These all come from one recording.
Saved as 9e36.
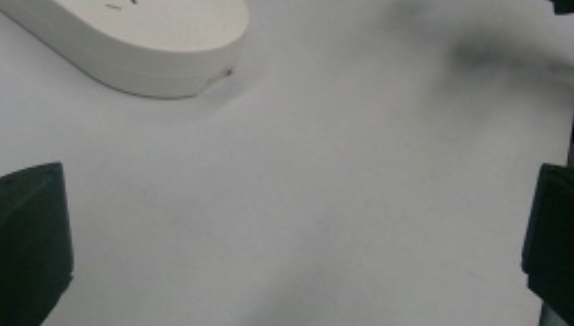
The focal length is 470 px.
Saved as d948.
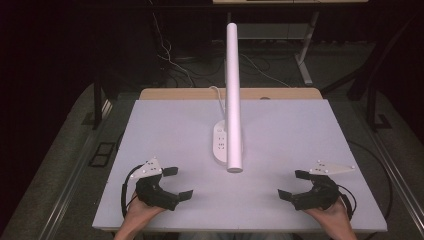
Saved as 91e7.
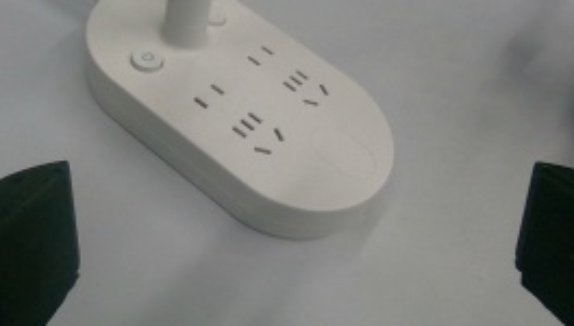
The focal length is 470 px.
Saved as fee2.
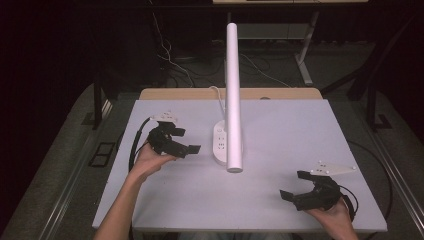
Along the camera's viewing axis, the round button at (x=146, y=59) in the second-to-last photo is 22.8 cm out.
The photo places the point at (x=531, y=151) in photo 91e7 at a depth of 32.6 cm.
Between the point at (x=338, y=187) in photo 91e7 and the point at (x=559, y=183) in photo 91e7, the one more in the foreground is the point at (x=559, y=183) in photo 91e7.
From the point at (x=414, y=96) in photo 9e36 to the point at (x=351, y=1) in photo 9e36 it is 12.2 cm.
